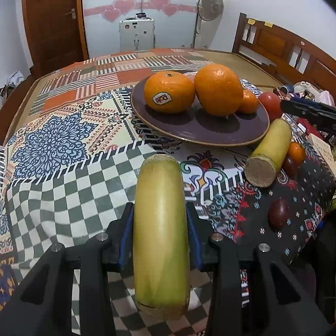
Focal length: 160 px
What is the distance between the camera and point (153, 68)? [centimeters] Roughly is fine.
Answer:
74 cm
Would you say the oranges at pixel (169, 92) or point (52, 62) is farther from the camera?
Answer:
Point (52, 62)
Looking at this photo, what's the depth of the purple plate at pixel (201, 128)? [centimeters] Roughly is fine.
Answer:
18 cm
